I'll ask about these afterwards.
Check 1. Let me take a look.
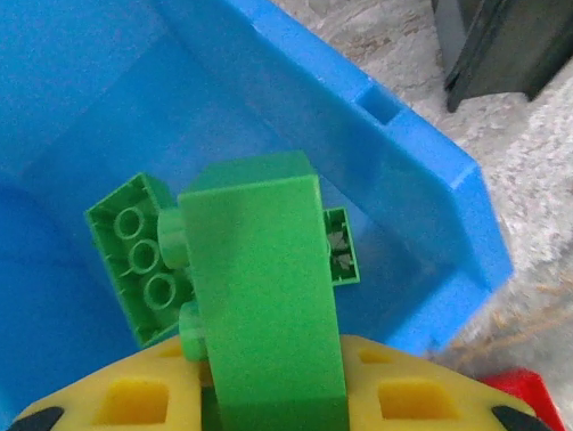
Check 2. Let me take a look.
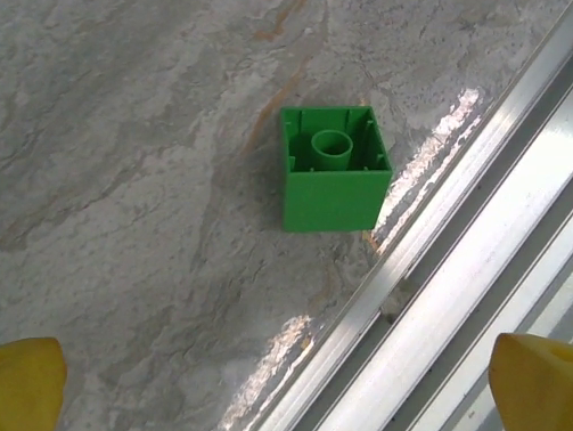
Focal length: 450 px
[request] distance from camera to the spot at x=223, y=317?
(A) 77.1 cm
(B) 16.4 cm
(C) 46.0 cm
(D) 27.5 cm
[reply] B
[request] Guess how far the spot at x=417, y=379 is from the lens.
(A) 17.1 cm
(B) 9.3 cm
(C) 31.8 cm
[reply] A
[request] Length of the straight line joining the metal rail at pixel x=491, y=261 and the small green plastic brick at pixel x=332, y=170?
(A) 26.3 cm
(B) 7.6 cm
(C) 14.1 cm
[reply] B
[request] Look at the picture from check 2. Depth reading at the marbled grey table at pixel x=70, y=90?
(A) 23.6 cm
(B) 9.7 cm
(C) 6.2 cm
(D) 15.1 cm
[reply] D
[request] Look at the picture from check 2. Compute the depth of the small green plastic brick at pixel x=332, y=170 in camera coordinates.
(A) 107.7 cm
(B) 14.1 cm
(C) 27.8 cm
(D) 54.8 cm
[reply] B
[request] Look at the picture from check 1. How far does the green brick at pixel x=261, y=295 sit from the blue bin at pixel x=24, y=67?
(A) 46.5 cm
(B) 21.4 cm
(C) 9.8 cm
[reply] B
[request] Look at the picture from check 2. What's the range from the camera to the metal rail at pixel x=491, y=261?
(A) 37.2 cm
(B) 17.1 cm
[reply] B
